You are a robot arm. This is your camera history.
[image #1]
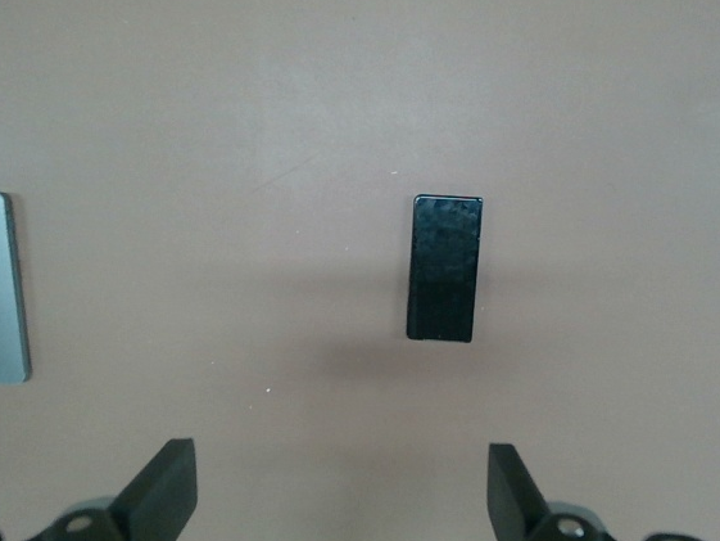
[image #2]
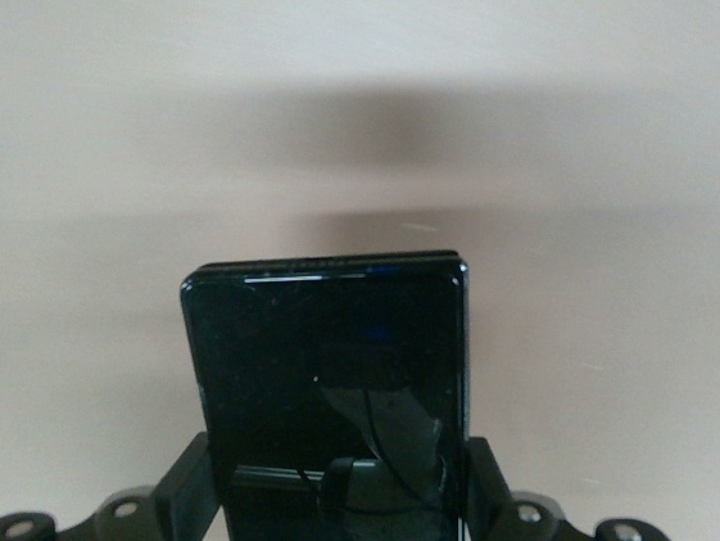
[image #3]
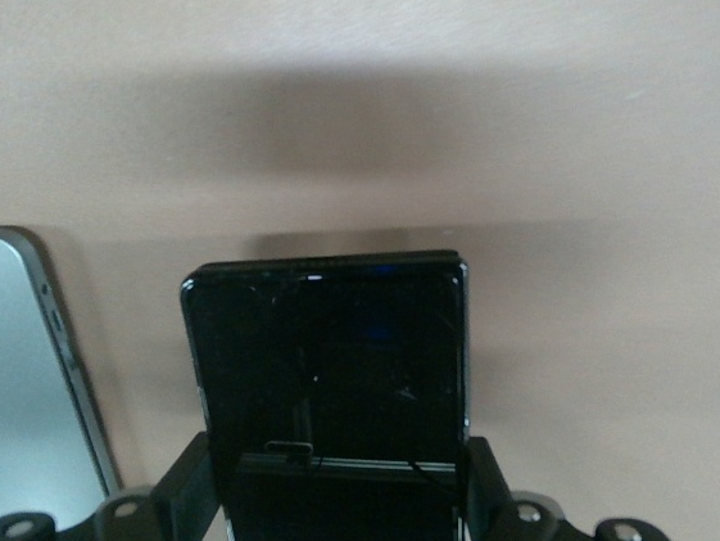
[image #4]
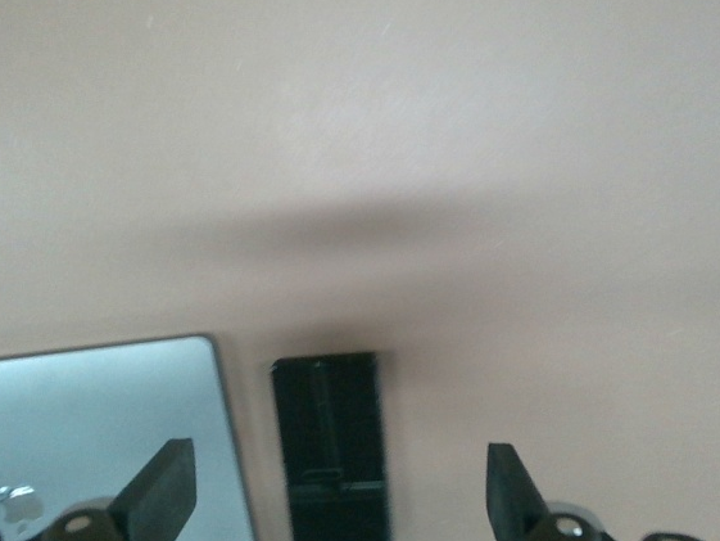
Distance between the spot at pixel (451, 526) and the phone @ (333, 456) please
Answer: About 10.4 centimetres, straight-line.
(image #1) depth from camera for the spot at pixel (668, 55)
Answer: Approximately 49.3 centimetres.
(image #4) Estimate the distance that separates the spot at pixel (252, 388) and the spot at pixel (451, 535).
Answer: My estimate is 18.0 centimetres.
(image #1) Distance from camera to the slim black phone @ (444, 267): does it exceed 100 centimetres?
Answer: No.
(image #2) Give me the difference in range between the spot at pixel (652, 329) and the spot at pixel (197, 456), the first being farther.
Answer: Depth difference is 9.5 centimetres.
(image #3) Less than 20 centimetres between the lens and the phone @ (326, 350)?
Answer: Yes.
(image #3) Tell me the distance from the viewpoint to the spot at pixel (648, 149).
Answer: 14.7 centimetres, roughly.
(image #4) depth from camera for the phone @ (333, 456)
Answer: Somewhere near 33.8 centimetres.
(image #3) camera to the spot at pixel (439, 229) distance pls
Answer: I'd estimate 16.0 centimetres.
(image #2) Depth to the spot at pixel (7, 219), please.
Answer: I'd say 22.9 centimetres.
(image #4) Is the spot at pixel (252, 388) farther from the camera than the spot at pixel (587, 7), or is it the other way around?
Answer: The spot at pixel (252, 388) is deeper.
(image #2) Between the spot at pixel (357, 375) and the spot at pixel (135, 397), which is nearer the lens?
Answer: Going with the spot at pixel (357, 375).
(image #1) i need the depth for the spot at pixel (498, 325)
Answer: Close to 54.5 centimetres.
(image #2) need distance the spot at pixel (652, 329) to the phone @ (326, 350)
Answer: The distance is about 18.2 centimetres.
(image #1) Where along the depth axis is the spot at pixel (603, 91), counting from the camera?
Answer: Around 50.1 centimetres.
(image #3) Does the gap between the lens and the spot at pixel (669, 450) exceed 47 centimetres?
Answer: No.
